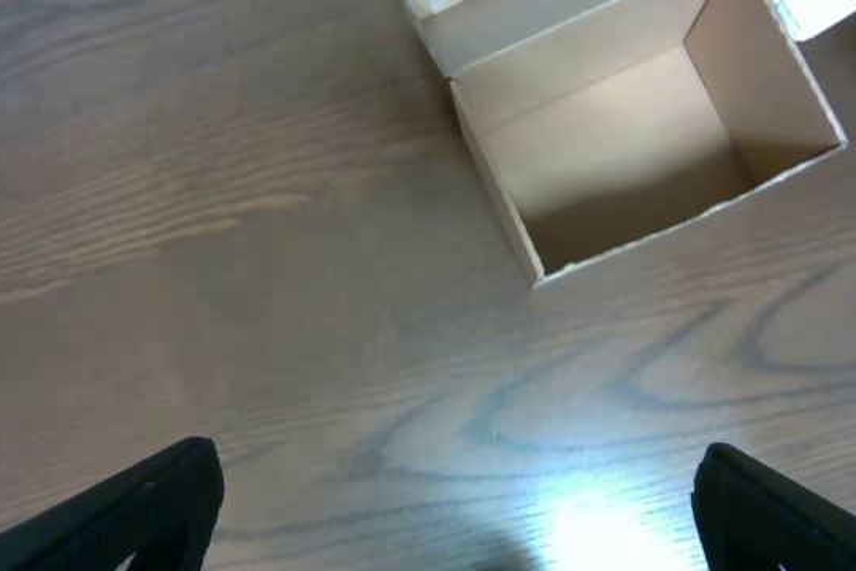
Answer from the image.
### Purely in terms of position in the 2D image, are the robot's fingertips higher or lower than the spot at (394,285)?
lower

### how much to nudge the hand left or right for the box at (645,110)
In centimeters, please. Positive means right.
15.0

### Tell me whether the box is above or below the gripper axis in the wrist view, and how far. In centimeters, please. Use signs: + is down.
-2.0

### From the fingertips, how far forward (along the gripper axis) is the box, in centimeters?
35.0

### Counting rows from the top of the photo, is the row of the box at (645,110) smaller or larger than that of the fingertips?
smaller

